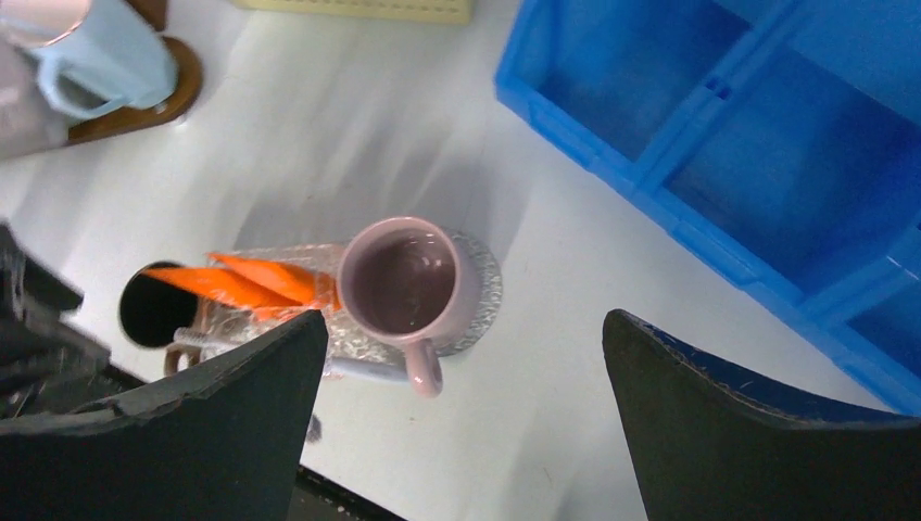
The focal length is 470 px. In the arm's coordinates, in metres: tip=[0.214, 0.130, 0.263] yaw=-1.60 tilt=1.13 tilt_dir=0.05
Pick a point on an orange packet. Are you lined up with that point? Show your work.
Orange packet: at (305, 287)
Going straight down, the gripper lands at: (509, 354)
Gap right in the image ~ -0.138 m
Gap up in the image ~ 0.043 m
Image right, in the arm's axes = (cos(yaw), sin(yaw)) = (cos(-1.60), sin(-1.60)) = (-0.029, -1.000)
Image up, in the arm's axes = (-sin(yaw), cos(yaw)) = (1.000, -0.029)
Move = gap right * image right + gap up * image up = -0.138 * (-0.029, -1.000) + 0.043 * (1.000, -0.029) = (0.047, 0.137) m
Goal = tip + move = (0.214, 0.130) + (0.047, 0.137) = (0.261, 0.267) m
Length of the move = sqrt(0.047**2 + 0.137**2) = 0.145 m
Lined up (within 0.02 m)? 0.145 >= 0.02, so no
